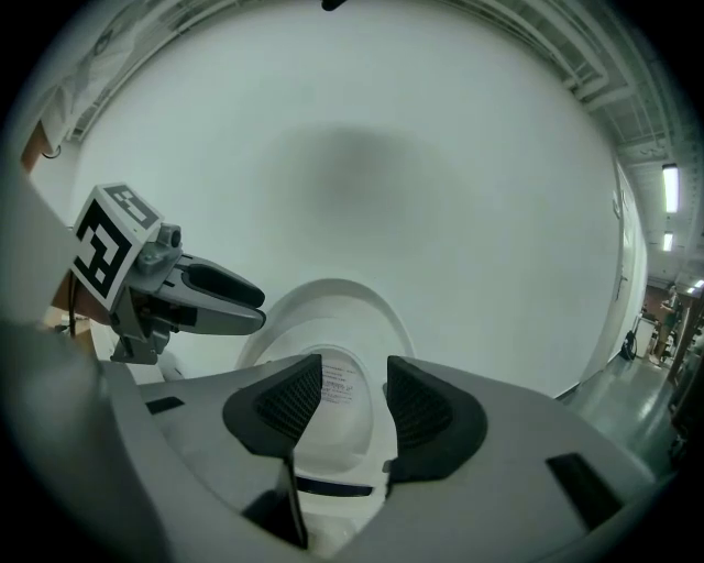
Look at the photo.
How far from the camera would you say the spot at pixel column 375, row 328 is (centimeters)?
33.8 cm.

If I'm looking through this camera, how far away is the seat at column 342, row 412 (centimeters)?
32.6 cm.

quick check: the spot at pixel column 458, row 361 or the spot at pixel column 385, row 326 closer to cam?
The spot at pixel column 385, row 326.

